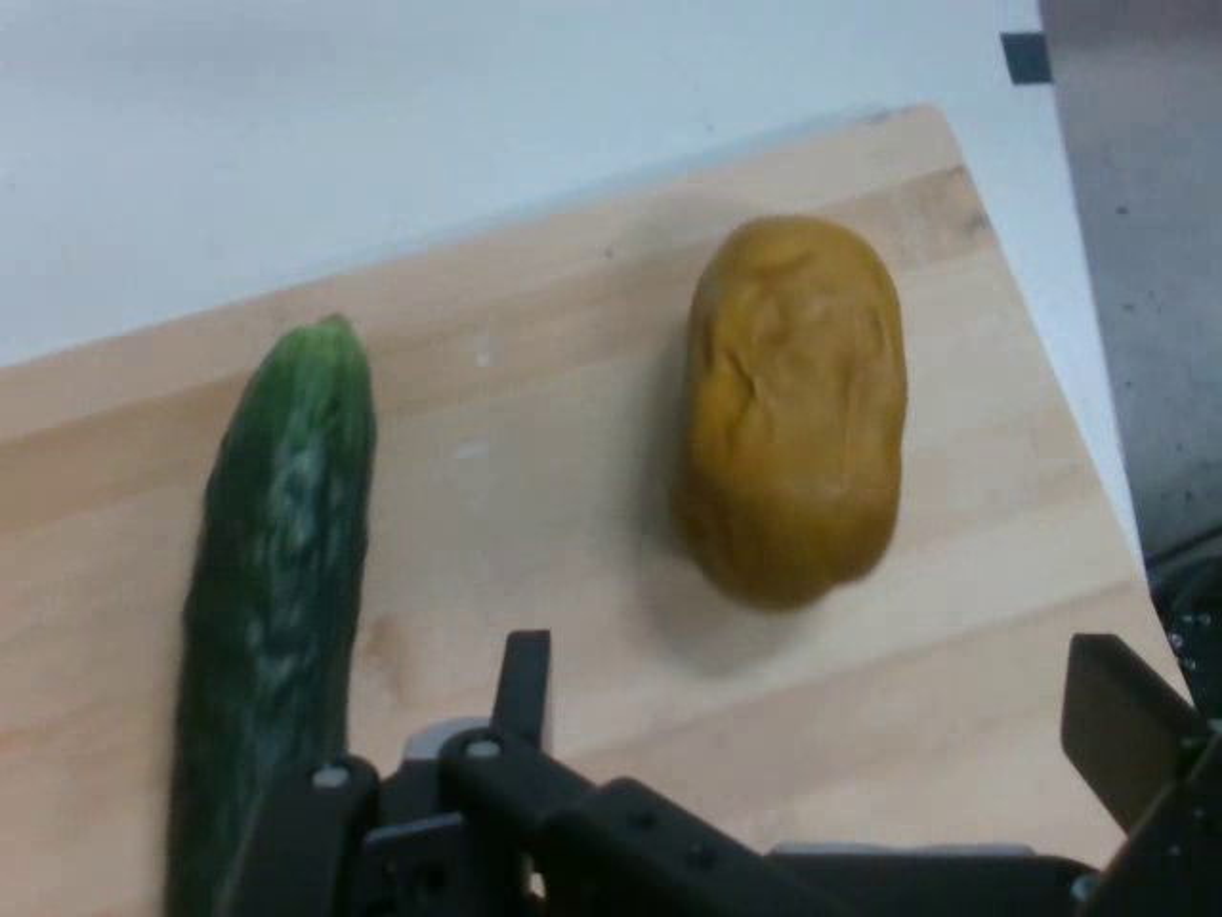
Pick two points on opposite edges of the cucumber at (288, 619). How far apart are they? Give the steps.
Physical size: about 3.7 cm
Edges: (184, 608), (355, 627)
Size in the image = sqrt((355 - 184)^2 + (627 - 608)^2) = 172 px
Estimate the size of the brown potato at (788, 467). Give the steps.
Physical size: about 9.6 cm
Edges: (774, 609), (813, 219)
Size in the image = sqrt((813 - 774)^2 + (609 - 219)^2) = 392 px
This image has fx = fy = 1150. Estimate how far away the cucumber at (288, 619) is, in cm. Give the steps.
Distance from the camera = focal length * physical size / size in the image = 1150 * 3.7 / 172 = 24.7 cm
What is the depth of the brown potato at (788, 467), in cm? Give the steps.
Distance from the camera = focal length * physical size / size in the image = 1150 * 9.6 / 392 = 28.2 cm
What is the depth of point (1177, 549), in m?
0.881
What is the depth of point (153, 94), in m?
0.339
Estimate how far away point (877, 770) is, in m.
0.290
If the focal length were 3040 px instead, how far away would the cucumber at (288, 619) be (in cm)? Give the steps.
Distance from the camera = focal length * physical size / size in the image = 3040 * 3.7 / 172 = 65.4 cm
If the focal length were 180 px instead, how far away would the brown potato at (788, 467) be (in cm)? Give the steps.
Distance from the camera = focal length * physical size / size in the image = 180 * 9.6 / 392 = 4.4 cm
